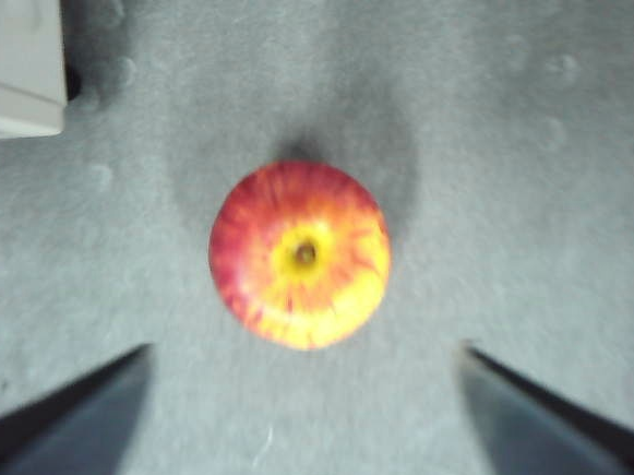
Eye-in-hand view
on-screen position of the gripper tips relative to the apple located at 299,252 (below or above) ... below
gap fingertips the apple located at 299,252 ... 5.8 centimetres
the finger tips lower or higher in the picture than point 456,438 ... higher
